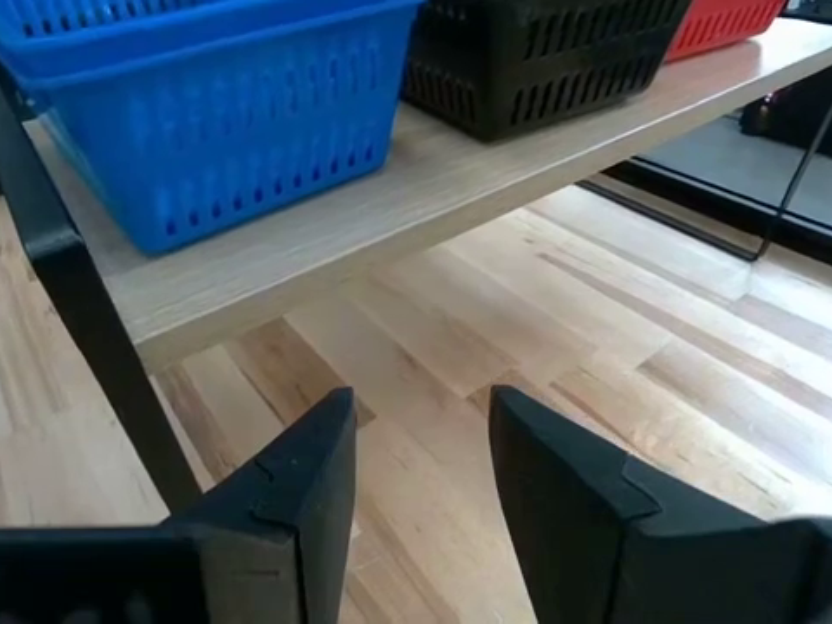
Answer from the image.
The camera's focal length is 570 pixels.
alignment offset from the tool axis to the shelf plank: Left 6.1 cm, up 0.6 cm.
jaw tip to the black basket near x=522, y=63 distance: 14.0 cm.
the shelf plank distance along gripper axis: 5.3 cm.
